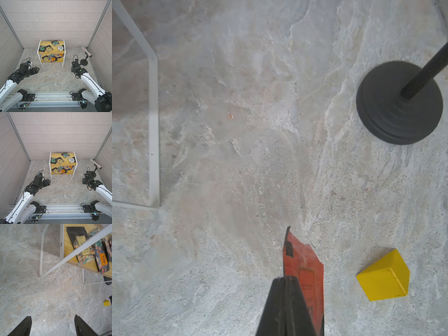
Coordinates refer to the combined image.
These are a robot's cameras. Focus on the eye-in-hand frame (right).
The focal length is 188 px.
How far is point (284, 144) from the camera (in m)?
0.248
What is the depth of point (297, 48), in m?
0.281
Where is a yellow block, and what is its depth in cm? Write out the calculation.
Pixel: (384, 274)
Opposite edges: (365, 292), (407, 268)
Apparent size = √((407 − 365)² + (292 − 268)²) = 48 px
True size ≈ 5.4 cm
Depth = focal length × true size / apparent size = 188 × 5.4 / 48 = 21.2 cm
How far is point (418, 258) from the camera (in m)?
0.224
